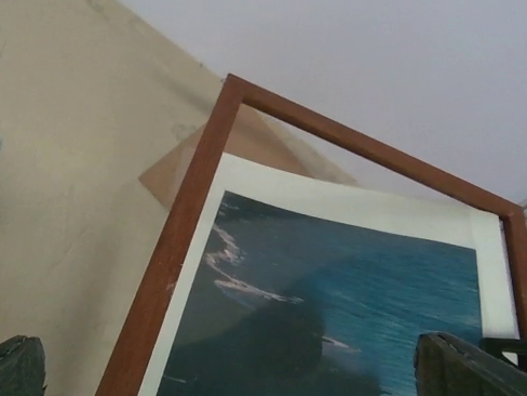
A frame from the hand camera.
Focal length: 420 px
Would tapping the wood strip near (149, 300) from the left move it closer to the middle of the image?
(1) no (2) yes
(2)
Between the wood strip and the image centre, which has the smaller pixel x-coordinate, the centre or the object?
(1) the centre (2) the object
(2)
